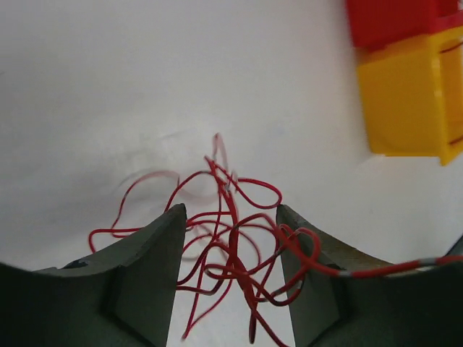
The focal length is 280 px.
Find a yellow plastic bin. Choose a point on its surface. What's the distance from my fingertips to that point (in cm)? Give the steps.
Where the fingertips would meet: at (230, 210), depth ~ 14.9 cm
Yellow plastic bin: at (409, 79), depth ~ 26.4 cm
Ahead = object depth - fingertip depth = 26.4 - 14.9 = 11.5 cm
Right of the fingertips ~ 16.7 cm
Down from the fingertips ~ -10.9 cm
Straight-line distance = sqrt(ahead**2 + right**2 + down**2) = sqrt(11.5**2 + 16.7**2 + (-10.9)**2) = 23.0 cm
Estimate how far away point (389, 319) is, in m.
0.049
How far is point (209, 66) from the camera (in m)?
0.209
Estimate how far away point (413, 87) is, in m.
0.264
